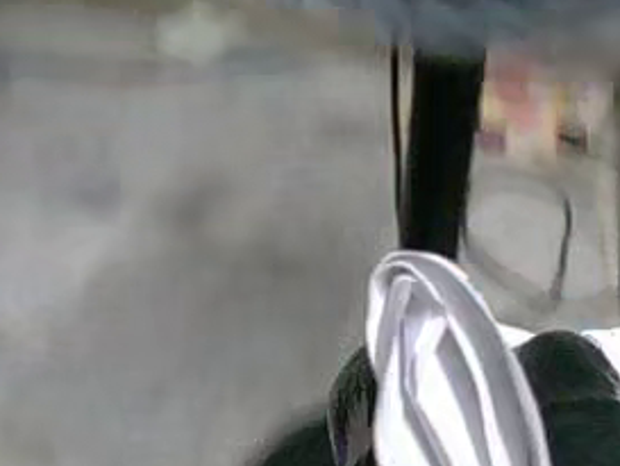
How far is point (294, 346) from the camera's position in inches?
35.77

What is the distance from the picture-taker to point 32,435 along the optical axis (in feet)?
2.788

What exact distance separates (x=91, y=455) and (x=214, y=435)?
0.108m

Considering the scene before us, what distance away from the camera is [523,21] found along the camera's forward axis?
304 mm

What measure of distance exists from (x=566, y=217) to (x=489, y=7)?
78.8 cm

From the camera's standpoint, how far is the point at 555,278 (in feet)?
3.234

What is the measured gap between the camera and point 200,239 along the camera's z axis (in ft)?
3.331

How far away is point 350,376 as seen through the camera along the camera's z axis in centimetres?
7.6

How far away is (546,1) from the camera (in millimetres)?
299

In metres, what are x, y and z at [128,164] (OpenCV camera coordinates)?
(-0.207, -0.074, 1.104)

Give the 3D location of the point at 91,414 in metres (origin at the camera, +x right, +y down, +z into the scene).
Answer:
(-0.200, 0.169, 0.862)

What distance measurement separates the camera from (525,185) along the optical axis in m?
1.103

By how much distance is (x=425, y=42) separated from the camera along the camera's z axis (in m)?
0.320

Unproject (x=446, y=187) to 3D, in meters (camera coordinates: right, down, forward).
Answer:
(0.074, -0.023, 0.501)
